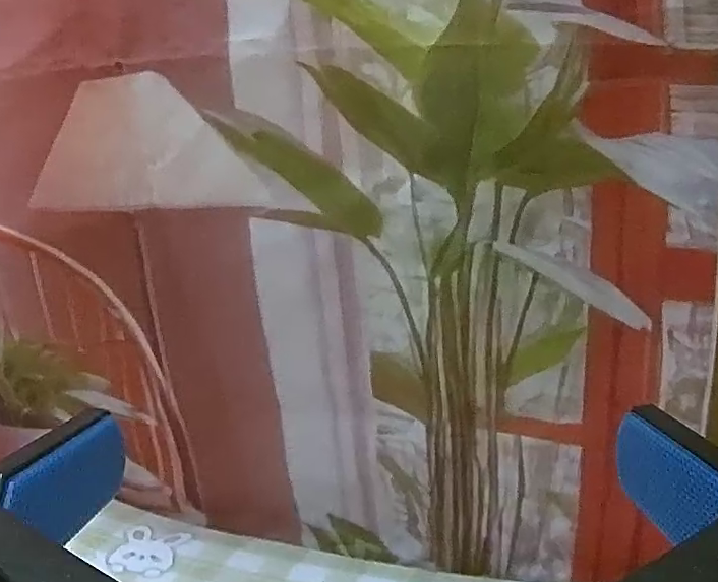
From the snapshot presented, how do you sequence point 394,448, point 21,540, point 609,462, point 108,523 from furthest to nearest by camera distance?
point 108,523 → point 394,448 → point 609,462 → point 21,540

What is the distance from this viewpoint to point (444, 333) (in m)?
0.64

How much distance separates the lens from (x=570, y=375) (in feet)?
2.06

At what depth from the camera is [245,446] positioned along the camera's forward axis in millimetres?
757

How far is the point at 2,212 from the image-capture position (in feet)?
2.27

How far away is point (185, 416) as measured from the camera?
2.487 ft

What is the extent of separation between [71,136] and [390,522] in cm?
48.5

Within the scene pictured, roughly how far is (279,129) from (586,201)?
25.4 cm

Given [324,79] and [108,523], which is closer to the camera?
[324,79]

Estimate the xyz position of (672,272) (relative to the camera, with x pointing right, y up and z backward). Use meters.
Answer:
(0.252, 0.012, -0.575)

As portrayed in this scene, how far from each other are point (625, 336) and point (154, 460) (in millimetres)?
508

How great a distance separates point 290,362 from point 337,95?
9.79 inches

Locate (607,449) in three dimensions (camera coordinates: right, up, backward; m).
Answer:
(0.219, -0.143, -0.639)

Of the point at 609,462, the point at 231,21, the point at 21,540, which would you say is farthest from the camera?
the point at 609,462

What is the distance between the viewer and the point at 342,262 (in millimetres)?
643

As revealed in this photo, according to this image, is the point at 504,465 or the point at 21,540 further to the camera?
the point at 504,465

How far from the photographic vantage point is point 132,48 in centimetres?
60.7

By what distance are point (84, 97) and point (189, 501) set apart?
0.45 metres

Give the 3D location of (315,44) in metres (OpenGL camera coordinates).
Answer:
(-0.035, 0.195, -0.578)

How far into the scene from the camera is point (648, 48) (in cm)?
52.2

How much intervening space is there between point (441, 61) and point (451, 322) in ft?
0.71

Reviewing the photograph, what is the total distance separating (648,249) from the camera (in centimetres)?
57.5

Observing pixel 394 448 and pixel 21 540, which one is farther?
pixel 394 448
